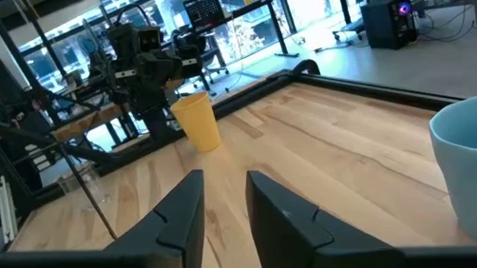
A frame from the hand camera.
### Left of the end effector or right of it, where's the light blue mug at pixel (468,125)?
right

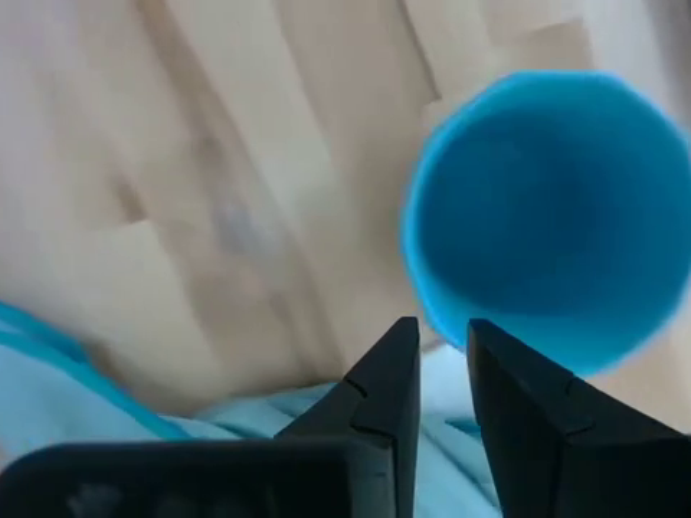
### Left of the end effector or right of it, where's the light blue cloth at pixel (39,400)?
left

